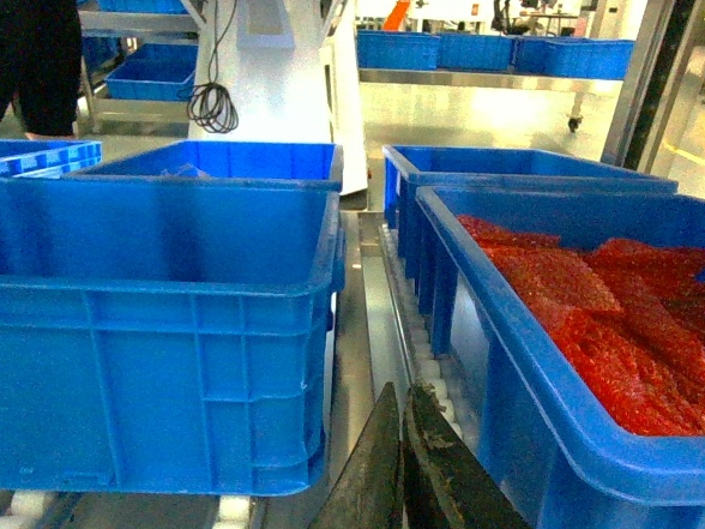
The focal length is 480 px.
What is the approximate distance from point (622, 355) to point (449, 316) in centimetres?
17.4

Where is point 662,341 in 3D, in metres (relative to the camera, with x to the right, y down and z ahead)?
(0.267, 0.066, 0.406)

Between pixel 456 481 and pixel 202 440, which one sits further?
pixel 202 440

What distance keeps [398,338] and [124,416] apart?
408mm

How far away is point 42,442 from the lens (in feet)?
1.046

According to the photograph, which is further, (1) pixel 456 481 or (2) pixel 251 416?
(2) pixel 251 416

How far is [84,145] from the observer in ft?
3.243

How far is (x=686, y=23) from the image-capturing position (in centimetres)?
76.1

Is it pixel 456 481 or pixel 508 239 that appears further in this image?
pixel 508 239

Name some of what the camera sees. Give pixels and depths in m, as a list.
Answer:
- box (144, 332): 0.290 m

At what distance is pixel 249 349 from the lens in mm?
295

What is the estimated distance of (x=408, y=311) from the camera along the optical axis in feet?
2.211

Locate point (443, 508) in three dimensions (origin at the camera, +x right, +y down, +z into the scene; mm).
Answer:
(14, 38, 72)

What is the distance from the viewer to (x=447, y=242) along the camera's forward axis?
419 mm

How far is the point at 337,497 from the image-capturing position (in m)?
0.067

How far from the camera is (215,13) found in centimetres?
126.0

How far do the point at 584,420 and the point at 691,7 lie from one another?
85.3 cm

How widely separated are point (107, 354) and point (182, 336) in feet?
0.166
